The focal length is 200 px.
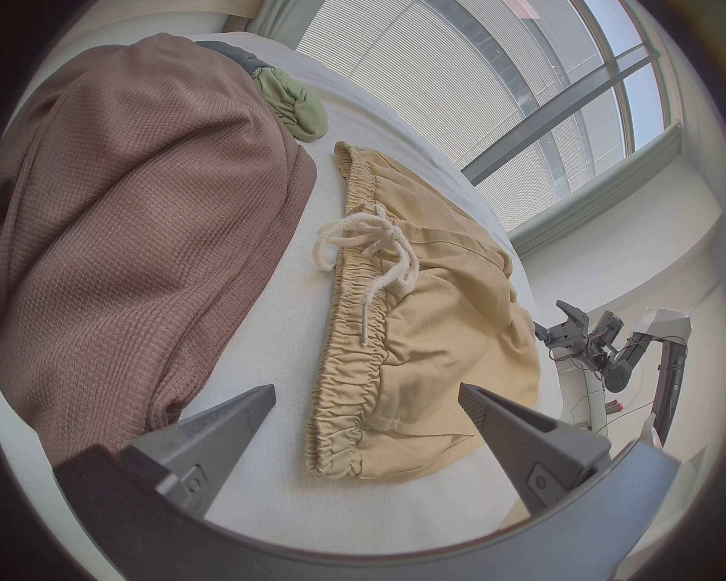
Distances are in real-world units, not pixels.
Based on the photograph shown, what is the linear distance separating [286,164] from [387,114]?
669 millimetres

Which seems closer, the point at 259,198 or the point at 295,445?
the point at 295,445

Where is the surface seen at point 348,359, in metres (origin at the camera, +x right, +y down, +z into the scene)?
(-0.007, 0.035, 0.098)

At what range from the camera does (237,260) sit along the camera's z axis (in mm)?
94

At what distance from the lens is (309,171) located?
0.167 meters

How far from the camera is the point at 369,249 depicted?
15.2 centimetres

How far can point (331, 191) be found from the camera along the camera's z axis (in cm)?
18.2

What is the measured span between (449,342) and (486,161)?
1.545 metres

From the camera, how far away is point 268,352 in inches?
3.76

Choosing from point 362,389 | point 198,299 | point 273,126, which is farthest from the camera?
point 273,126

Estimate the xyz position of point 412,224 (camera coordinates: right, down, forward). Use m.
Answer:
(0.046, -0.061, 0.173)

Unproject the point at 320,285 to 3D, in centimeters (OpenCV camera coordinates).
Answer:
(-2.9, -0.4, 13.3)

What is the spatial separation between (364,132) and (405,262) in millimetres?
330

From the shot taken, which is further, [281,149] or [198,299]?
[281,149]

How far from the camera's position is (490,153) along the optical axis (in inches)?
40.79

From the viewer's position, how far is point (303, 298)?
0.122 metres

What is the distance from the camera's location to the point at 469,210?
1.741 feet

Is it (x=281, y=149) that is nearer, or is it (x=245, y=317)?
(x=245, y=317)

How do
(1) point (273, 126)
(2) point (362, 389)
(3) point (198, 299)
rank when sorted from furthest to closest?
(1) point (273, 126) → (2) point (362, 389) → (3) point (198, 299)

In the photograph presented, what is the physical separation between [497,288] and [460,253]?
6.4 centimetres

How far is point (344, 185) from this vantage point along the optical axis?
19.7 cm

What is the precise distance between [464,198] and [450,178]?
0.095m

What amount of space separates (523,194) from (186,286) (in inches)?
77.98
